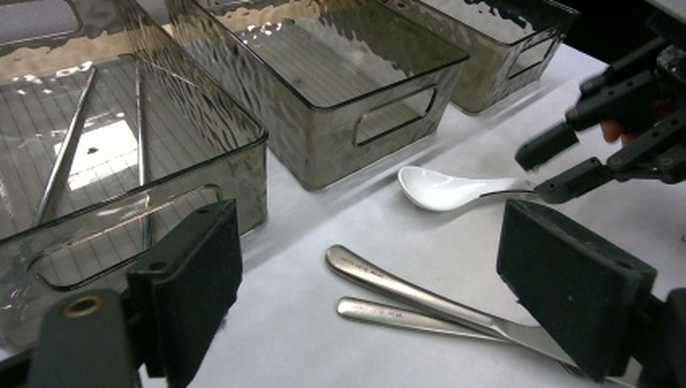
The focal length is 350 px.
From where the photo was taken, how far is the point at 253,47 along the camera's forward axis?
39.0cm

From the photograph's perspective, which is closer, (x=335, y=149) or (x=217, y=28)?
(x=335, y=149)

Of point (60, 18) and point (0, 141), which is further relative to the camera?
point (60, 18)

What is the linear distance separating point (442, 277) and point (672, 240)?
0.667 ft

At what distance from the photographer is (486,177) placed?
0.30 m

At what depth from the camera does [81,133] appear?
10.79 inches

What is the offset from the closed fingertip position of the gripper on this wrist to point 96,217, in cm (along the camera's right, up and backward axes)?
(-11.4, -0.2, -3.4)

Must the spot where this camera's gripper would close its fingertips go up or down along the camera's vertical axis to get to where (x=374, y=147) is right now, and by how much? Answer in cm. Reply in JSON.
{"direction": "up", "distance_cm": 4.4}

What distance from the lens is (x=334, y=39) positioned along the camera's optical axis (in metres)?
0.40

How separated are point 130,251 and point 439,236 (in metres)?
0.20

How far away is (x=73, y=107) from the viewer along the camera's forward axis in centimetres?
29.2

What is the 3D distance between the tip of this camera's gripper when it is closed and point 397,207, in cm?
15.6

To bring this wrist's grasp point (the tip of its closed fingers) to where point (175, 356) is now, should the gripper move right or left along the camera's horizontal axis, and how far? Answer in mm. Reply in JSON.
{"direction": "left", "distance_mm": 42}

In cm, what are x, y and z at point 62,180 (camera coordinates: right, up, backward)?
(-19.5, 1.0, -24.2)

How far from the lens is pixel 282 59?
1.254ft

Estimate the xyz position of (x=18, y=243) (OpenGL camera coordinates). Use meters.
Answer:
(-0.124, -0.019, -0.133)

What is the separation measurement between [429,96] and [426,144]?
2.08 inches

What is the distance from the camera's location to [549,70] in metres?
0.45

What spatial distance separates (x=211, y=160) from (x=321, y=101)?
0.618 feet

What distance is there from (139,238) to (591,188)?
289mm

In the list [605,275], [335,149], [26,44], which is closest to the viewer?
[605,275]

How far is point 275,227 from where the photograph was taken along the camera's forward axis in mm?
241

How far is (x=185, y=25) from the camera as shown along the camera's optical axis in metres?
0.33

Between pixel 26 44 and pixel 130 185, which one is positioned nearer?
pixel 130 185

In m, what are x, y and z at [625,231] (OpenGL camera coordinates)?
(0.225, -0.030, -0.278)

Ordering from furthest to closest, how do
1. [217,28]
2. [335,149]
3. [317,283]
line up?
[217,28]
[335,149]
[317,283]

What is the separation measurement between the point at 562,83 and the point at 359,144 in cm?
32.6
